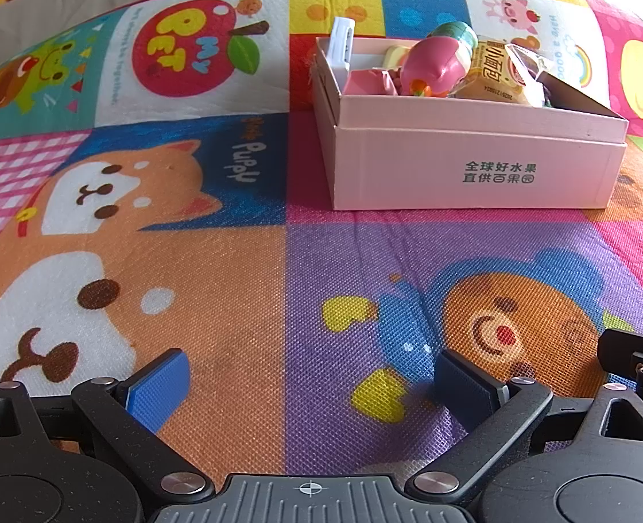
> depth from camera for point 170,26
0.382 m or so.
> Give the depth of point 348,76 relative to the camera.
0.267 m from the camera.
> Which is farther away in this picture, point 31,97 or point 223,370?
Point 31,97, it's more distant.
